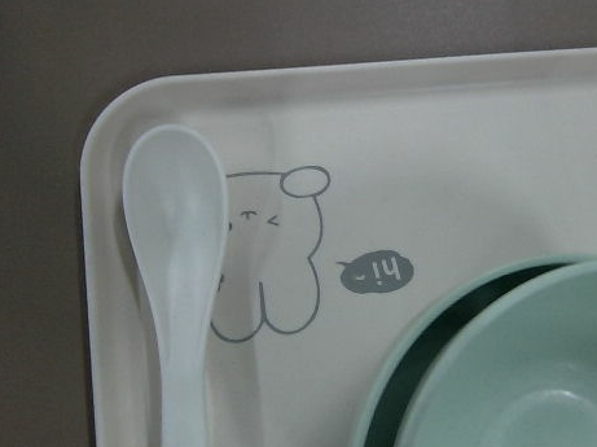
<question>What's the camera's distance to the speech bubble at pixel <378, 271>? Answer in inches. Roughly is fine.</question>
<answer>around 9 inches</answer>
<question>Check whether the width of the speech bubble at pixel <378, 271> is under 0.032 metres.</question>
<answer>yes</answer>
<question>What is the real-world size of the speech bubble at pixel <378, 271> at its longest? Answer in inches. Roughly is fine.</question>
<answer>around 1 inch</answer>
